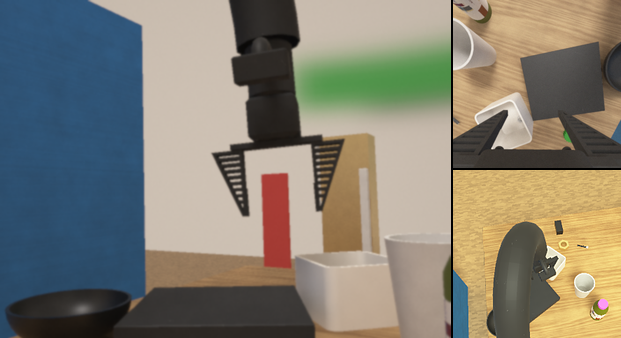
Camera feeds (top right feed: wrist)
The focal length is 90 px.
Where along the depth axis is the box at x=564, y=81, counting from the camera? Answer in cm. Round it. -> 19 cm.
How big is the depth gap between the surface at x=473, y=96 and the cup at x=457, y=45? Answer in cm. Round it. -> The surface at x=473, y=96 is farther by 7 cm.
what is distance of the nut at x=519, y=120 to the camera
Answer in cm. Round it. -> I'd estimate 23 cm.
